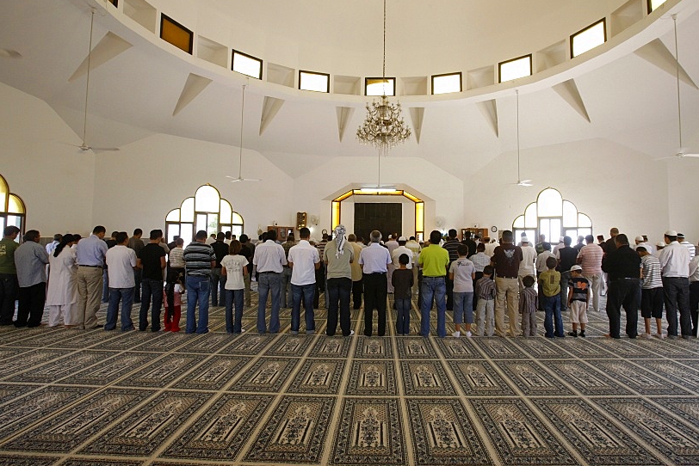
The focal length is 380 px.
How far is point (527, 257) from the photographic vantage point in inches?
243

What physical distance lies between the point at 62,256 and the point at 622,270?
8032 mm

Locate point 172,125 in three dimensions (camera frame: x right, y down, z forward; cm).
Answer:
(-535, -330, 1173)

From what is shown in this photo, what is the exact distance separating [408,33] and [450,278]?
28.2 feet

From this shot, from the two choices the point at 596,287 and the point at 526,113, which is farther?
the point at 526,113

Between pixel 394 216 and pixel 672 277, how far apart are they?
12349 mm

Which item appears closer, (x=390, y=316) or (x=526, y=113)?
(x=390, y=316)

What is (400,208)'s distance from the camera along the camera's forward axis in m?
17.0

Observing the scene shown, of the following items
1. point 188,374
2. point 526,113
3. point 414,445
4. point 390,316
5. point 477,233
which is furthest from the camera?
point 477,233

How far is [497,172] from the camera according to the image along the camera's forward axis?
13403 millimetres

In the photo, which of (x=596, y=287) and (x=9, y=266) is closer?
(x=9, y=266)

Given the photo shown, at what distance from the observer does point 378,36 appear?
1101 cm

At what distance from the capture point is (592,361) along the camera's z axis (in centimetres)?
410

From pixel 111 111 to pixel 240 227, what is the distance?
507 centimetres

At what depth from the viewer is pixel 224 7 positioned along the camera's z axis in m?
9.92

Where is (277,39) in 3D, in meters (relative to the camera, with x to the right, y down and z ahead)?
(-2.08, -5.71, 11.05)

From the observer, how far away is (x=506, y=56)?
34.5ft

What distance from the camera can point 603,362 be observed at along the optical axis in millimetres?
4074

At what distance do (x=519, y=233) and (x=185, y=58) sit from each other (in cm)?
1148

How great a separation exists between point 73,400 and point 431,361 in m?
3.28

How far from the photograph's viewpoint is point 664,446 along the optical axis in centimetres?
238

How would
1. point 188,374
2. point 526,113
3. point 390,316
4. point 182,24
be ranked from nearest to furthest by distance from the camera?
1. point 188,374
2. point 390,316
3. point 182,24
4. point 526,113

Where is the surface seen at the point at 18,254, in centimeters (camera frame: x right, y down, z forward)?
(-467, 29, 565)
